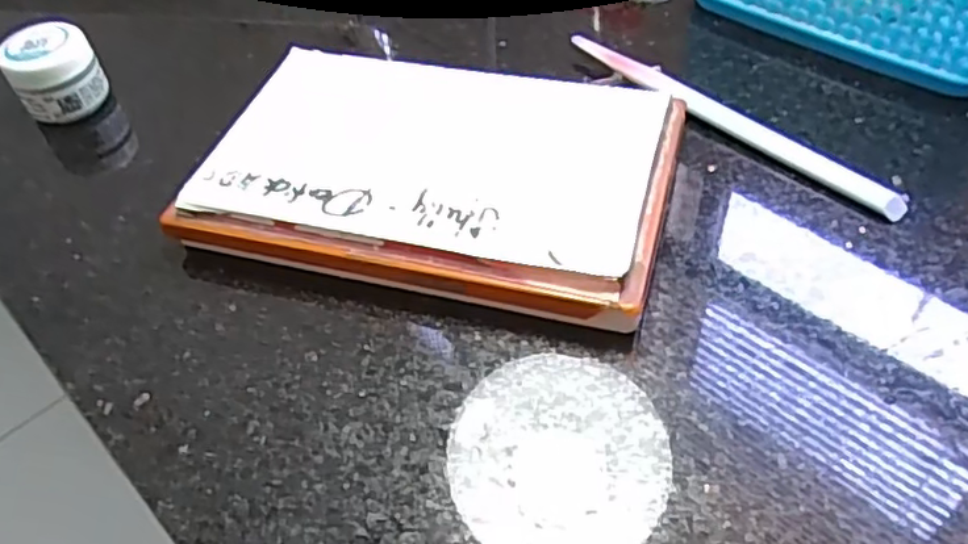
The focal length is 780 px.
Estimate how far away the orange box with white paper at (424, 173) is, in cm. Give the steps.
Opposite edges: (179, 188), (651, 282)
Actual size ≈ 16.0 cm
Size in the image = sqrt((651 - 179)^2 + (282 - 188)^2) = 481 px
Depth = focal length * actual size / size in the image = 780 * 16.0 / 481 = 25.9 cm
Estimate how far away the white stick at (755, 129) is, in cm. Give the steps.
Opposite edges: (570, 40), (905, 212)
Actual size ≈ 13.6 cm
Size in the image = sqrt((905 - 570)^2 + (212 - 40)^2) = 377 px
Depth = focal length * actual size / size in the image = 780 * 13.6 / 377 = 28.1 cm
